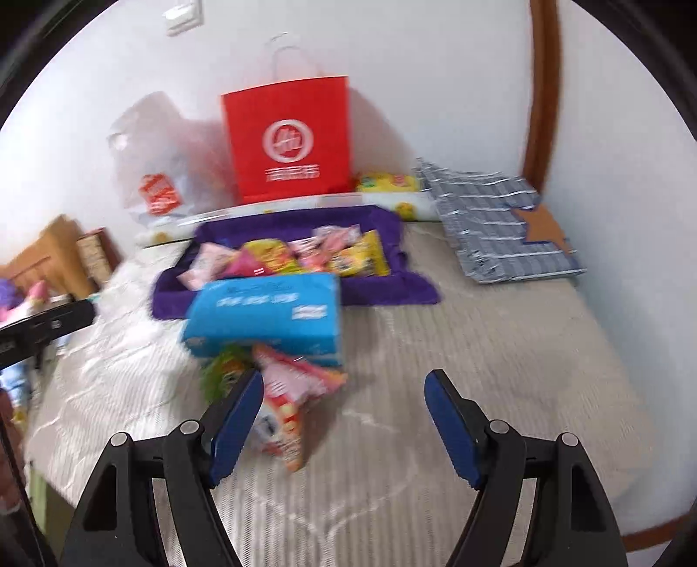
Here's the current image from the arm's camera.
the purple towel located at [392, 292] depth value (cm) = 31.3
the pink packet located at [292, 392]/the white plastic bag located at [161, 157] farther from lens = white plastic bag
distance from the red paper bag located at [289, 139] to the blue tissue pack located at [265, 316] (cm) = 35.2
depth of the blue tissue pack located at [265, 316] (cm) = 23.7
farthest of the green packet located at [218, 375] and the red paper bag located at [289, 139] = red paper bag
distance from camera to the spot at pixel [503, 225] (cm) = 40.2
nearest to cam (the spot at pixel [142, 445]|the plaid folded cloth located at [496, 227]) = spot at pixel [142, 445]
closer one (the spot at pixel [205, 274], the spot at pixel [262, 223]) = spot at pixel [205, 274]
